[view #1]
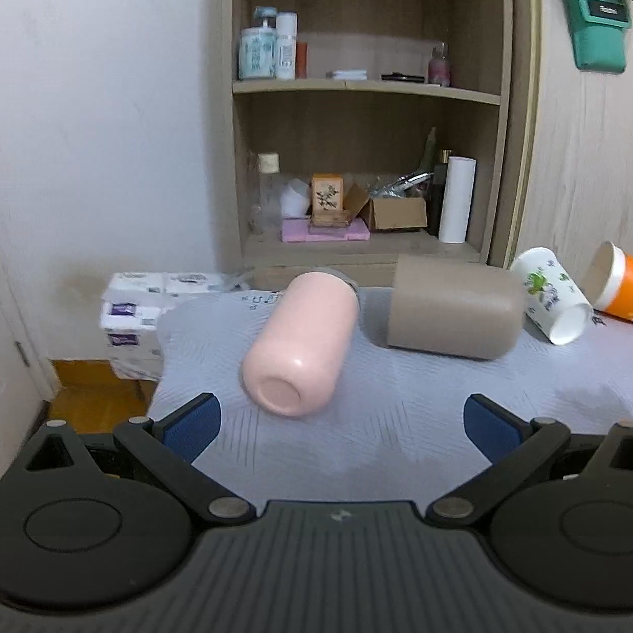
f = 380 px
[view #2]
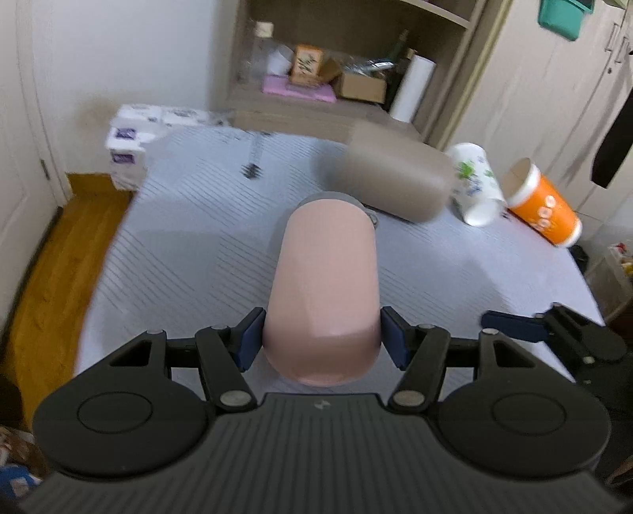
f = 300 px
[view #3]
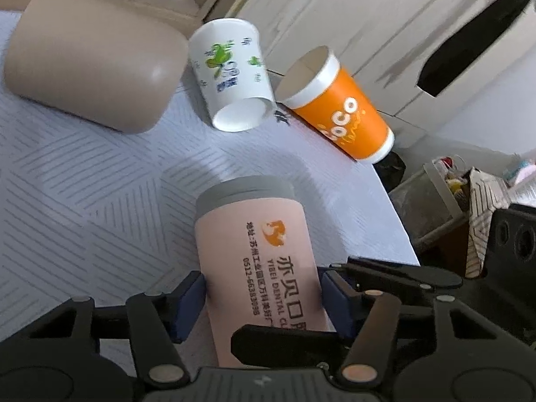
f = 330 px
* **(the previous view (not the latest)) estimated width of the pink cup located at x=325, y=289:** 5 cm
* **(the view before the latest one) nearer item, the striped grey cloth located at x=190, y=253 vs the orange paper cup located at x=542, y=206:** the striped grey cloth
